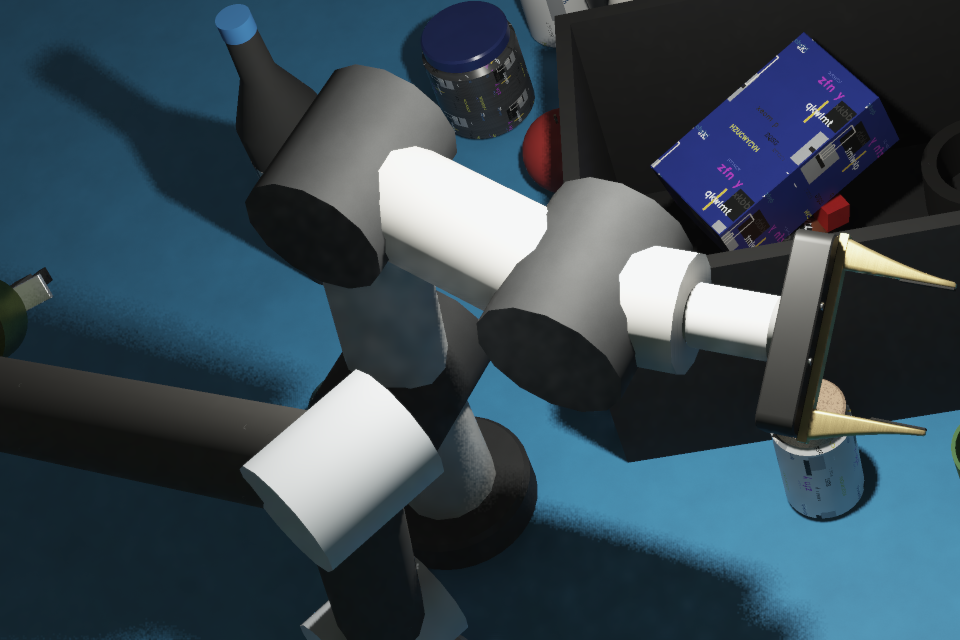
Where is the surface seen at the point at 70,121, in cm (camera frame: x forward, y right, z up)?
(213.0, -41.9, 20.3)

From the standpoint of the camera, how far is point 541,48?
2021 mm

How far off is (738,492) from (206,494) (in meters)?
0.520

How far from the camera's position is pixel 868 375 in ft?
5.264

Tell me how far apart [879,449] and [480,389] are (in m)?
0.345

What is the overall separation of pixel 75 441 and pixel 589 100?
0.607m

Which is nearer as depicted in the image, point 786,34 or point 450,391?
point 450,391

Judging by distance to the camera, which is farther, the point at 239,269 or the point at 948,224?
the point at 239,269

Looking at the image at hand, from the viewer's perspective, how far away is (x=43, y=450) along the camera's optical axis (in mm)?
1350

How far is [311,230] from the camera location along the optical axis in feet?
4.419

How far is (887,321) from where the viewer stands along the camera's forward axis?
1.554 m

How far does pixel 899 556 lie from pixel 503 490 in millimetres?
313

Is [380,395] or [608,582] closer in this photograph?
[380,395]

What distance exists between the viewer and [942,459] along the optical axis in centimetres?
161.6

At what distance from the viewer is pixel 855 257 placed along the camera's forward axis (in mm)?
1252

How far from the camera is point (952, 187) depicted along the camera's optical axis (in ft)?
5.838

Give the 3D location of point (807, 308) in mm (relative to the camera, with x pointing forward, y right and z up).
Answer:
(1242, 195, 7)
